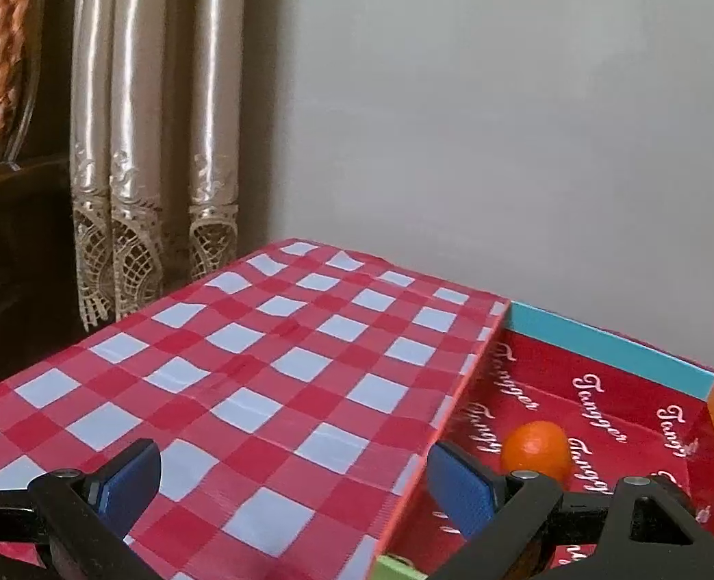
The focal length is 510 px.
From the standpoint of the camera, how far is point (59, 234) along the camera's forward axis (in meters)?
0.62

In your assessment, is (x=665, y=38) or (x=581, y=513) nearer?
(x=581, y=513)

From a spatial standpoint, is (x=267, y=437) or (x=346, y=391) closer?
(x=267, y=437)

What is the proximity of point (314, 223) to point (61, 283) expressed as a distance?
369 mm

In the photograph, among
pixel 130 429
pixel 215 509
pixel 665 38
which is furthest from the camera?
pixel 665 38

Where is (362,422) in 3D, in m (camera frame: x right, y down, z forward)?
(0.004, 0.077, 0.295)

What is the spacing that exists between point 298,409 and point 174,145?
396mm

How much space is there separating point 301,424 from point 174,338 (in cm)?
12.5

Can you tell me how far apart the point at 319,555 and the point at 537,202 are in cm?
42.6

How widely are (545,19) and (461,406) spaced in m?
0.41

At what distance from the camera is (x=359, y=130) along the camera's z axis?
1.865 feet

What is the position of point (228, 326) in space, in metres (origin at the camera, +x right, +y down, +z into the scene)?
(-0.095, 0.027, 0.373)

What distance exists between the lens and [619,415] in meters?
0.33

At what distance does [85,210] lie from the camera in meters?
0.53

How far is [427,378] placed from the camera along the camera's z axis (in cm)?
34.9

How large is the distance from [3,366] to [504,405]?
63.1 centimetres

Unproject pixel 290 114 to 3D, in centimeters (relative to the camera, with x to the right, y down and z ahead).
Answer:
(-7.7, -21.5, 59.7)

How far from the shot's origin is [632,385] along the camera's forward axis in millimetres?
317

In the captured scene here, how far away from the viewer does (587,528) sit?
0.09 metres

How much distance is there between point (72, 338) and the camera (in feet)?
2.17

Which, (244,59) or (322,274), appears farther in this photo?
(244,59)

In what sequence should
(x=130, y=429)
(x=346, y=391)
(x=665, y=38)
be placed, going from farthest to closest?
(x=665, y=38) > (x=346, y=391) > (x=130, y=429)

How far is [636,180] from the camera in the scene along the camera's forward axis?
18.10 inches
